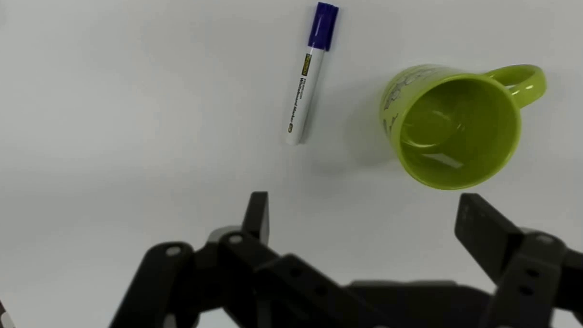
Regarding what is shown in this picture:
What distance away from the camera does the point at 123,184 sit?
1.306 ft

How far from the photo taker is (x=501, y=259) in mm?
126

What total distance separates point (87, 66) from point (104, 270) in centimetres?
24.8

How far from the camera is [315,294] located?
3.32 inches

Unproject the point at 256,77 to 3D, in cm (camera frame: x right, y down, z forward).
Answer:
(-3.3, -8.4, 34.2)

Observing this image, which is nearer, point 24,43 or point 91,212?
point 24,43

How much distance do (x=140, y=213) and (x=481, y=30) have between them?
0.398 metres

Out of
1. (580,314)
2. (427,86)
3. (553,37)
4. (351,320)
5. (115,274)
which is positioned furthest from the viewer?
(115,274)

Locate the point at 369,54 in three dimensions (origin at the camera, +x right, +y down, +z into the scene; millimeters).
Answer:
(72, -102, 325)

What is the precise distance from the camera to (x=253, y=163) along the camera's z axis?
1.230 ft

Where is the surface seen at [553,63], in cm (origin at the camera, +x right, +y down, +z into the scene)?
(23.6, -9.1, 31.3)

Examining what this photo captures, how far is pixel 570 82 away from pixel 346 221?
0.817 ft

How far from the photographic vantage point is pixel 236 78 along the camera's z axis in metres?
0.345

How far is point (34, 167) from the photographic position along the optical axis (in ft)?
1.314

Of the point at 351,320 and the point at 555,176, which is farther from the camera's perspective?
the point at 555,176

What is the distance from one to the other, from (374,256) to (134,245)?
28.4 centimetres

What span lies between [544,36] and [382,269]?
0.282m

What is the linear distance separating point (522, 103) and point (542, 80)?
1.05 inches

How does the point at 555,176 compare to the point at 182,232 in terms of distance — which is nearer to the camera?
the point at 555,176

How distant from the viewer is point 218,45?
0.335 meters

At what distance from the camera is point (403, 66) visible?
1.072 feet

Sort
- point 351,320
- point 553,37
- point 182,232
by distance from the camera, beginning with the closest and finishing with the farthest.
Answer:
1. point 351,320
2. point 553,37
3. point 182,232

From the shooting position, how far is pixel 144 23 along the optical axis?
33.4 cm
